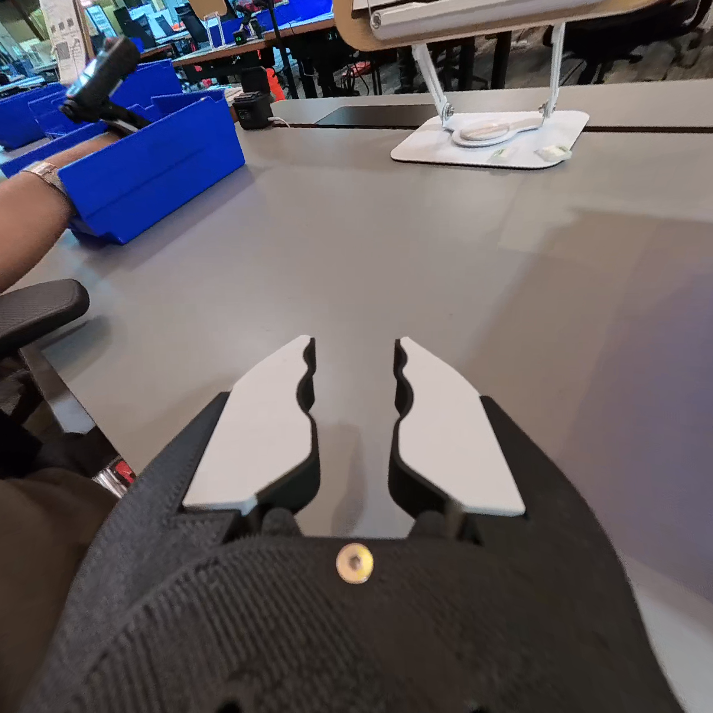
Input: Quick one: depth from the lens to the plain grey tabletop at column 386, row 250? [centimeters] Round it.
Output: about 30 centimetres
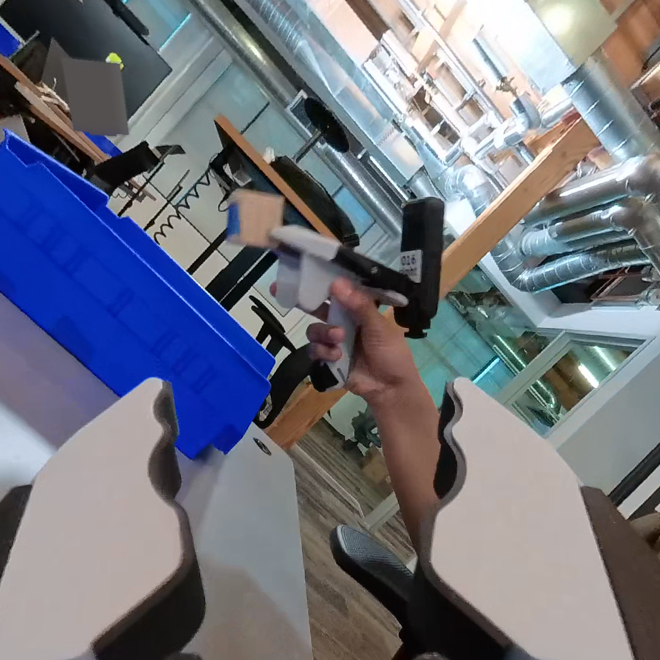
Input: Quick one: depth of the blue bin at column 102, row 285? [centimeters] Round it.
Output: about 39 centimetres
